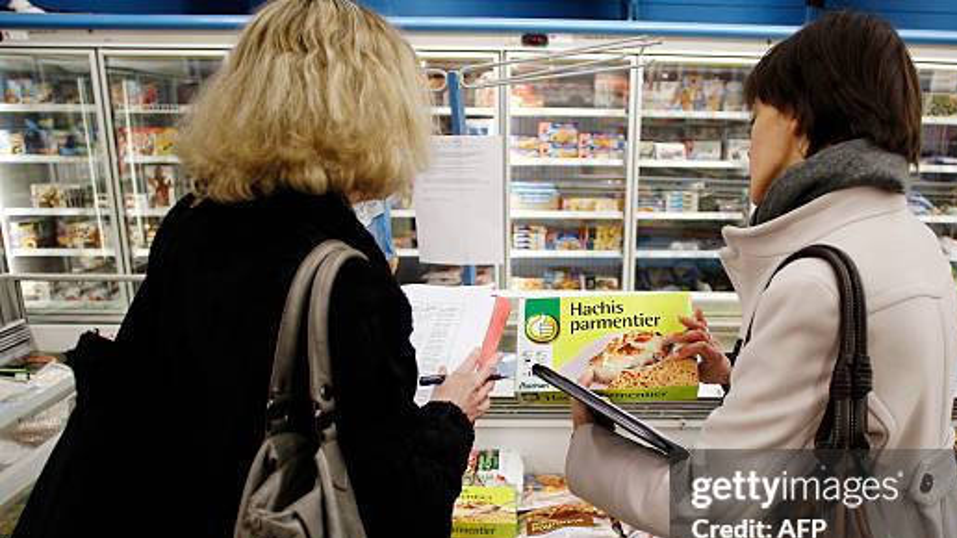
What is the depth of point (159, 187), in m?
5.18
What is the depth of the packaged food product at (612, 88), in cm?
507.8
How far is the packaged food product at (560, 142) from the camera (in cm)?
510.5
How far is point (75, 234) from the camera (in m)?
5.25
